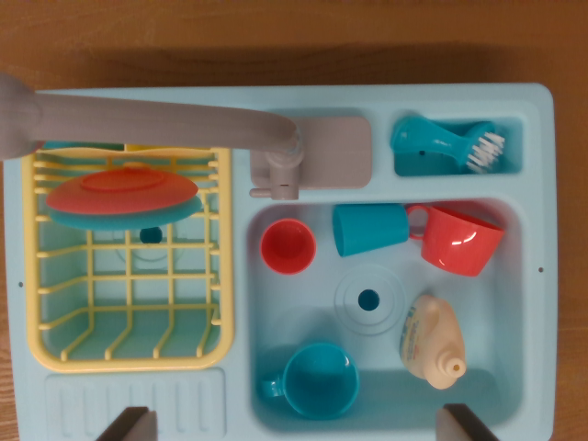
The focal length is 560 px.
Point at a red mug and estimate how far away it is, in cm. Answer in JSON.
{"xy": [462, 238], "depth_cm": 41.4}
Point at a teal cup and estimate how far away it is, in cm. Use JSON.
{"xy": [319, 380], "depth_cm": 45.8}
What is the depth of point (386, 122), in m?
0.39
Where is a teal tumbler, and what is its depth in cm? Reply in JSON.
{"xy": [369, 230], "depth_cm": 42.6}
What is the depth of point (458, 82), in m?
0.49
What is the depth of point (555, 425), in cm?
51.8
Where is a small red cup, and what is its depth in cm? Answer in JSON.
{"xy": [288, 247], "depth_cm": 46.0}
